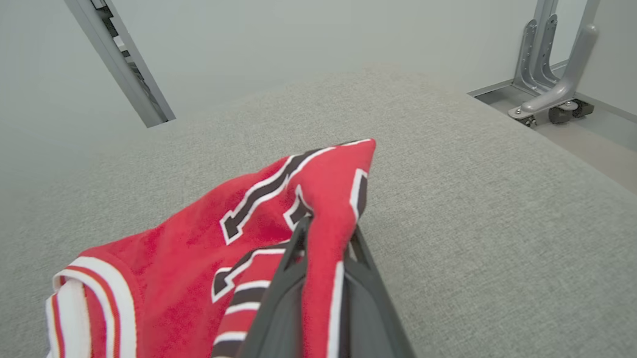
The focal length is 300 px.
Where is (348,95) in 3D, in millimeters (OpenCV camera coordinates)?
(35, -102, 375)

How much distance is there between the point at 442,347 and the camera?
0.481ft

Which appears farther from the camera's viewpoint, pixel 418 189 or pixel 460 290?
pixel 418 189

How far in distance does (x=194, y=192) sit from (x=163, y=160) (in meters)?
0.089

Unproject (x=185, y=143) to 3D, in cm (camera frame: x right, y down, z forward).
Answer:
(-15.5, -4.1, 35.4)

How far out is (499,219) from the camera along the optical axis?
19.6 cm

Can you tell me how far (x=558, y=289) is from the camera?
0.156 meters

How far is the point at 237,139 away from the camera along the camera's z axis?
0.340 metres

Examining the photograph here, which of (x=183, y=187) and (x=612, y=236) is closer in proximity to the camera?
(x=612, y=236)

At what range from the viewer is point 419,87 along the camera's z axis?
0.359 m

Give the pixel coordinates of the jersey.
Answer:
(176, 271)

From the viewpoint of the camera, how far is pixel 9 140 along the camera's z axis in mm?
568

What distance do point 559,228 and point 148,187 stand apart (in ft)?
1.107

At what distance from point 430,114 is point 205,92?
48.1cm

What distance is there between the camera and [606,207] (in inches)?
7.32

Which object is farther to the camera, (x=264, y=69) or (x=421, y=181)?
(x=264, y=69)

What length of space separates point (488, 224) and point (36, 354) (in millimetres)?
298

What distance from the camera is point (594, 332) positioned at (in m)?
0.137
